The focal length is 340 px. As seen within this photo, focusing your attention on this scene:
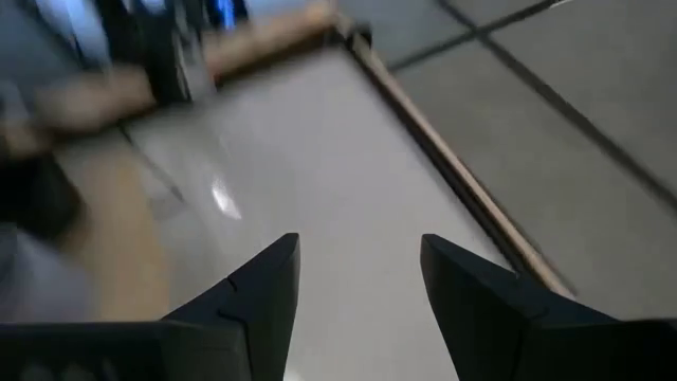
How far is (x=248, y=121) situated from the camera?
641 mm

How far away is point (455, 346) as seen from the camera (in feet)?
0.277

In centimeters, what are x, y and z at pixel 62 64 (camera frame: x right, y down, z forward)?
(-55.6, -25.7, 68.9)

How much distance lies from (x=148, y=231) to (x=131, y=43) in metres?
0.367

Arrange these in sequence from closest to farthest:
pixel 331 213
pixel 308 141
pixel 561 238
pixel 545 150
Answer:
pixel 331 213
pixel 308 141
pixel 561 238
pixel 545 150

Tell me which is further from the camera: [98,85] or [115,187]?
[98,85]

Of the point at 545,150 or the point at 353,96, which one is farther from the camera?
the point at 545,150

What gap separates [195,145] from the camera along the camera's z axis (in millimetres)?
622

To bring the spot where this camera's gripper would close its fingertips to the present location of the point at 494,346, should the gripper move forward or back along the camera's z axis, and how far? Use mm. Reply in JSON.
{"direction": "back", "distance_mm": 42}

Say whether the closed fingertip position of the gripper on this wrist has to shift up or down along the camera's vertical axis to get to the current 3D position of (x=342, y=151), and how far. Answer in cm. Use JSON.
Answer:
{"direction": "up", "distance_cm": 8.6}

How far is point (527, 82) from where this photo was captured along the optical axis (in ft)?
5.957

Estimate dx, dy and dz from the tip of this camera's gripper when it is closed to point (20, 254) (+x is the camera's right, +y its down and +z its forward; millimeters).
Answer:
(-278, 35, 178)

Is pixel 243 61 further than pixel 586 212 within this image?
No

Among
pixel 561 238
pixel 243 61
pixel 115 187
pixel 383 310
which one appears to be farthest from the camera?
pixel 561 238

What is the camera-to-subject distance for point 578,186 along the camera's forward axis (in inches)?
59.88

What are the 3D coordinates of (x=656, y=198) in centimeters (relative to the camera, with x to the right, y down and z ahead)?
(138.9, 3.4, 147.9)

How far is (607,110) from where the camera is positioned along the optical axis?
5.593 ft

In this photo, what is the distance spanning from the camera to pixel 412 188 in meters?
0.563

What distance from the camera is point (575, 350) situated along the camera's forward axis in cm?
4.7

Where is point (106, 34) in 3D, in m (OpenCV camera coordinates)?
(-0.382, -0.259, 0.563)

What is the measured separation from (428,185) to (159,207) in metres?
0.446

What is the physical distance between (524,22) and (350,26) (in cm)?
181.9

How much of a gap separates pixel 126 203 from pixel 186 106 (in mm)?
315

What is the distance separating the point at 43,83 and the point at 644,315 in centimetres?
193.5

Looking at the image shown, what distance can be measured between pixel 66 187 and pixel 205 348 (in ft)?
1.469

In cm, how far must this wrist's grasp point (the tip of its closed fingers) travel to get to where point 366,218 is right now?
43.5

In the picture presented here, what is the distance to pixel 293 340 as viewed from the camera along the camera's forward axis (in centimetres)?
46.4
